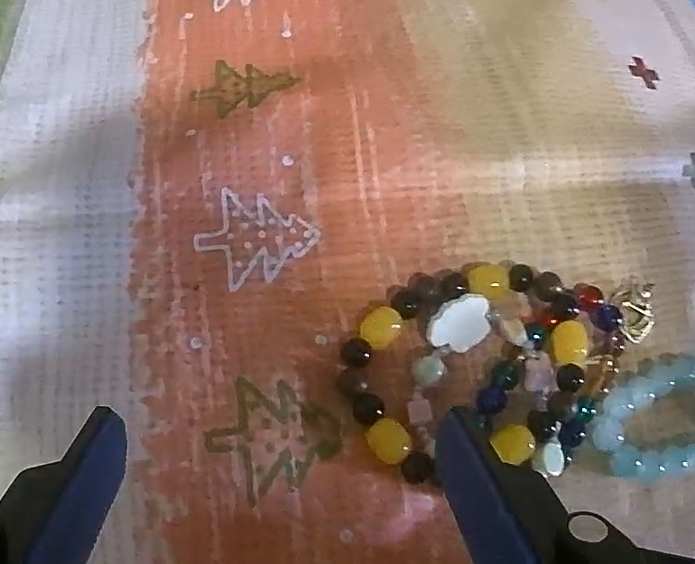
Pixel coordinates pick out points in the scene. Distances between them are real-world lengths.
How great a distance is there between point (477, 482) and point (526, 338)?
9.1 centimetres

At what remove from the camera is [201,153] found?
0.633ft

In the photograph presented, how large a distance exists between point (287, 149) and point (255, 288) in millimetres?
55

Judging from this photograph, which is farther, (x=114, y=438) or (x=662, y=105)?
(x=662, y=105)

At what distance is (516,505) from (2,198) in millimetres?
192

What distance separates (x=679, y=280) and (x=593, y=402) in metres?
0.067

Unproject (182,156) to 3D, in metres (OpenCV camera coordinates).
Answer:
(-0.059, -0.046, 0.192)

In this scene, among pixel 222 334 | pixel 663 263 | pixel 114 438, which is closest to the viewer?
pixel 114 438

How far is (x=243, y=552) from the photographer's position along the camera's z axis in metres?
0.144

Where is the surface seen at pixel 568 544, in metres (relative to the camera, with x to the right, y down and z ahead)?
(0.035, 0.040, 0.075)

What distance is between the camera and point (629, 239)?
0.652 ft

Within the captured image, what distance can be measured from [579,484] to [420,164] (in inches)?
4.98

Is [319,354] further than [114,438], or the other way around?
[319,354]

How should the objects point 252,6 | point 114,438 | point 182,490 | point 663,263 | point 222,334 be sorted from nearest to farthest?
point 114,438
point 182,490
point 222,334
point 663,263
point 252,6

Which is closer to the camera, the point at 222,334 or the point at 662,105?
the point at 222,334

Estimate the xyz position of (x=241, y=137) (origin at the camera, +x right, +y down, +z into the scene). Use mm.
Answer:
(-38, -54, 198)

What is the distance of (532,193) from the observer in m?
0.202

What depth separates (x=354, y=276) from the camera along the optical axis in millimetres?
184

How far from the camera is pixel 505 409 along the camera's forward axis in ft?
0.571

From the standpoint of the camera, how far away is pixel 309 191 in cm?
19.3

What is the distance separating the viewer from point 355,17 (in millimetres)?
228

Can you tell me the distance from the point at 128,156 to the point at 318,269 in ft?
0.268

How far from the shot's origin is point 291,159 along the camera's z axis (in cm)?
19.7
